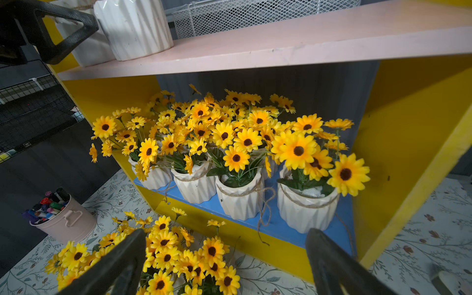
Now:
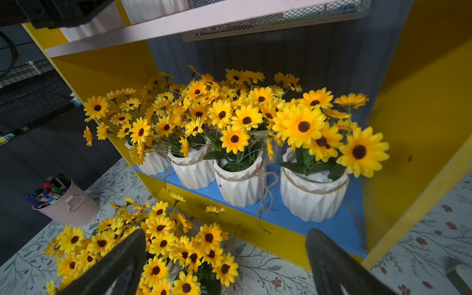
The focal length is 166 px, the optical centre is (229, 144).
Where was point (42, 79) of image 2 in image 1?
[44, 95]
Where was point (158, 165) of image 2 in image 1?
[160, 180]
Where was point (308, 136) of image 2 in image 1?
[303, 160]
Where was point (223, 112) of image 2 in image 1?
[226, 133]
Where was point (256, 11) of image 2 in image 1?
[258, 63]
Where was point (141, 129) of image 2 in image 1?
[149, 149]
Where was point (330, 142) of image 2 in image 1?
[321, 163]
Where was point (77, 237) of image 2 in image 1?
[80, 254]
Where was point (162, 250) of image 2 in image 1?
[166, 265]
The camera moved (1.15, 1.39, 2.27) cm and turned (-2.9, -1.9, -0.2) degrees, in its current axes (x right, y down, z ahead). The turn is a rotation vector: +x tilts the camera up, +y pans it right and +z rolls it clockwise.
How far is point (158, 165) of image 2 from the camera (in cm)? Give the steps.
Same point in image 1: (160, 180)
Lens distortion: small
With the camera's turn undone = (160, 180) rotated by (2.9, 1.9, 0.2) degrees = (167, 171)
Parallax in x = 167 − 158 = 9 px, too small to triangulate
Depth by eye ≈ 38.6 cm
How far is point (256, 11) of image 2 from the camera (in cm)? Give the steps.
Same point in image 1: (258, 63)
Lens distortion: small, but non-square pixels can throw off triangulation
Depth by eye ≈ 11.5 cm
